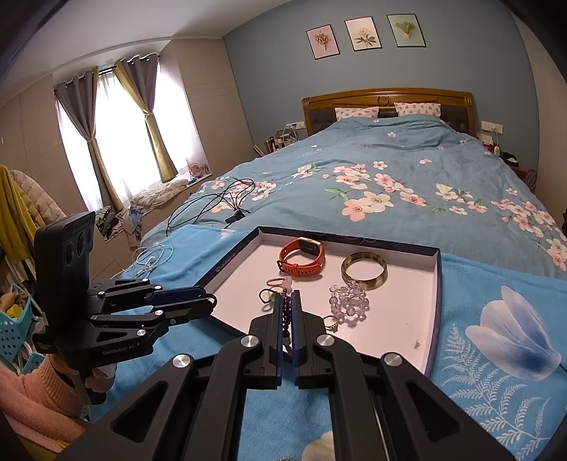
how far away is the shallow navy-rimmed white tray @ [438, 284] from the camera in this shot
Around 7.9 inches.
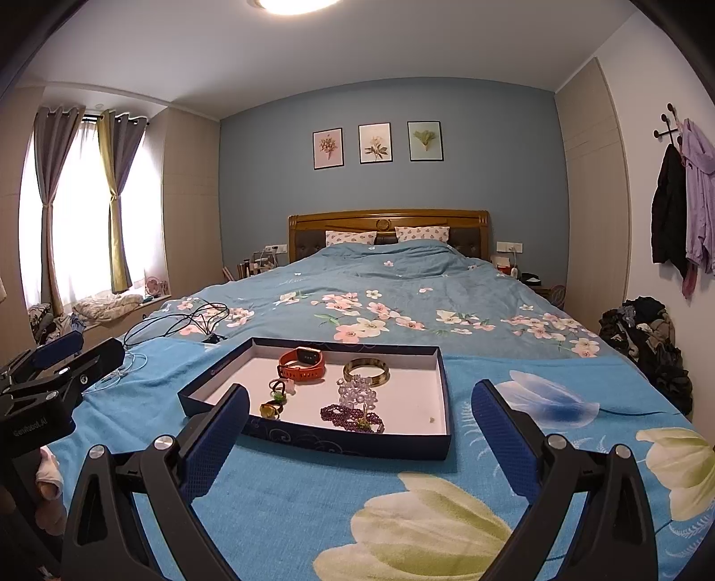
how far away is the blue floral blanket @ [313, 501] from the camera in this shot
Around 6.9 inches.
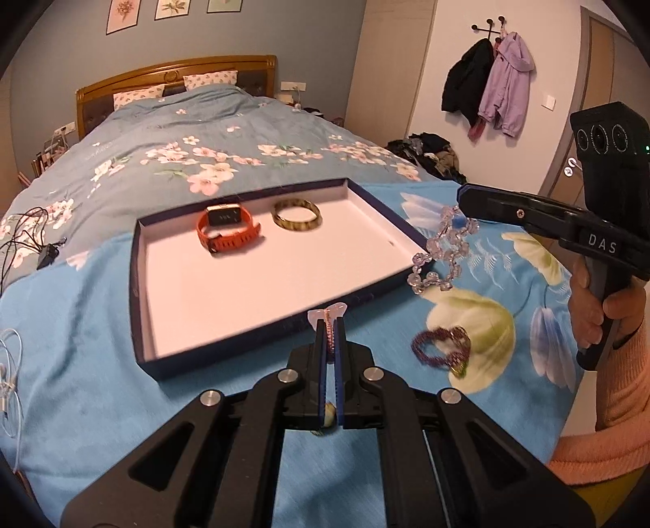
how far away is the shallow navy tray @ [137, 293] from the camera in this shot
Around 6.6 inches.
